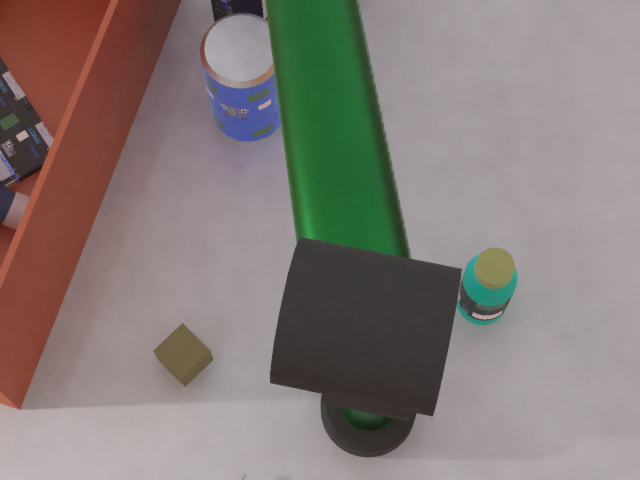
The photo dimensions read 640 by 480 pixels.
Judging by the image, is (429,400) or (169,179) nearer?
(429,400)

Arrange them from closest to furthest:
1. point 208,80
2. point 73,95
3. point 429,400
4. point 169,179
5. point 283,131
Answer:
1. point 429,400
2. point 283,131
3. point 73,95
4. point 208,80
5. point 169,179

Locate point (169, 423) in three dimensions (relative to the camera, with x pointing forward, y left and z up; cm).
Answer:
(115.1, 12.3, -15.0)

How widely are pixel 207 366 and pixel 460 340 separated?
0.211 meters

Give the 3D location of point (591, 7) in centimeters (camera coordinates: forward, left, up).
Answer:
(126.4, -24.4, 20.9)

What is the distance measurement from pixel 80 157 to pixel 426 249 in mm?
301

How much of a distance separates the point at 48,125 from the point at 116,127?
0.080m

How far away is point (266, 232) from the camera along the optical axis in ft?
3.940

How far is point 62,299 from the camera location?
1.180m

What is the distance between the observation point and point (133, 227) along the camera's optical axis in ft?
3.946

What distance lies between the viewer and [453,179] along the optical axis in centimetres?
121.5

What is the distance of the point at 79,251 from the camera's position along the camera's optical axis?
118.7 cm

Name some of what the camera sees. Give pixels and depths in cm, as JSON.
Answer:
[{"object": "bottle", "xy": [487, 286], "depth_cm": 109.0}, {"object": "block", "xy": [183, 355], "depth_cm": 113.5}]

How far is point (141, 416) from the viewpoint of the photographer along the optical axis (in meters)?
1.153

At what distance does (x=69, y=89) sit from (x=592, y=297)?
488 millimetres

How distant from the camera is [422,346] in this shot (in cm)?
51.8

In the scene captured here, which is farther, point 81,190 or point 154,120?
point 154,120

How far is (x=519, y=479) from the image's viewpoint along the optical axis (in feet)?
3.724
